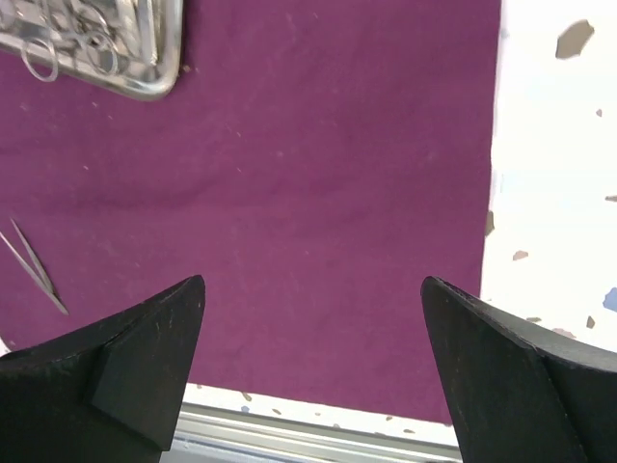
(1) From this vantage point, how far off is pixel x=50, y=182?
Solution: 343 millimeters
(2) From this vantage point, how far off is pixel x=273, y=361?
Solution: 386 millimeters
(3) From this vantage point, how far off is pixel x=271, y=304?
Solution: 345 millimeters
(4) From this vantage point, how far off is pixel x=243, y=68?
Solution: 244 millimeters
